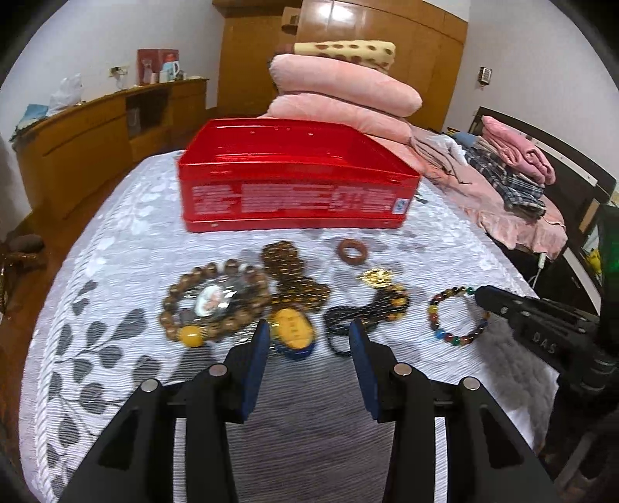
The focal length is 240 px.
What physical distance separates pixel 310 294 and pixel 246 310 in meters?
0.047

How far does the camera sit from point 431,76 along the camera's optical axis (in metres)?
2.181

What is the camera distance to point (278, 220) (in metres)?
0.220

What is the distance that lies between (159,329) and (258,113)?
3.956 m

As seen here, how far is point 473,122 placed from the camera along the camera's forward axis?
189.2cm

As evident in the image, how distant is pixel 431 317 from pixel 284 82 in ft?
3.312

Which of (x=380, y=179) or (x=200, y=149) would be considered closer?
(x=380, y=179)

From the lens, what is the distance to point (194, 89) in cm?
177.1

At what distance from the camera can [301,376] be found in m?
0.127

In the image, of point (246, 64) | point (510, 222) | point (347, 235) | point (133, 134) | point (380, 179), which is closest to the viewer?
point (380, 179)

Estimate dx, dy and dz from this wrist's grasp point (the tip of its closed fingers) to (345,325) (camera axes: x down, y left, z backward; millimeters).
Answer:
(7, -25, -27)

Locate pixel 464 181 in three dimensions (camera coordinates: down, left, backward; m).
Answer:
(-0.331, -0.627, -0.770)

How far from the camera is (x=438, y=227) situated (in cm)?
28.4

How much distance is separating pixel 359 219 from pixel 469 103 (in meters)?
3.263

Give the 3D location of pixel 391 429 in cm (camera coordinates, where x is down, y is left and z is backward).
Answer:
(9.6, -4.7, -10.6)

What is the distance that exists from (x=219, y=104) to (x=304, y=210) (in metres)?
4.115

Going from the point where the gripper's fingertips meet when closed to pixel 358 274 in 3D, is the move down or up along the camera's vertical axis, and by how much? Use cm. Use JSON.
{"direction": "up", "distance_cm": 2.6}

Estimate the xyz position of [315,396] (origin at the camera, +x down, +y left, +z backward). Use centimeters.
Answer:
(7.5, -0.3, -11.9)

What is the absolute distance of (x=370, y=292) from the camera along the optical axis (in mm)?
185

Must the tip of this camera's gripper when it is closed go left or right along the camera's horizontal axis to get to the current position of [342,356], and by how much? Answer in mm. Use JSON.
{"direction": "right", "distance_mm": 21}

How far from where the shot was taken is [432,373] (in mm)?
135

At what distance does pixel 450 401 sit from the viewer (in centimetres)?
5.6

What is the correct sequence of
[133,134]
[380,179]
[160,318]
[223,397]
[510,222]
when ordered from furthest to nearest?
[133,134]
[510,222]
[380,179]
[160,318]
[223,397]

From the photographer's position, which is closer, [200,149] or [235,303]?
[235,303]

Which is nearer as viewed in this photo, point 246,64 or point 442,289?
point 442,289

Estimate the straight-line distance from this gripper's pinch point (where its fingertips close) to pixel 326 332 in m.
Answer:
0.027

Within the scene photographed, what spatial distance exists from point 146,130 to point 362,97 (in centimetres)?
172.6
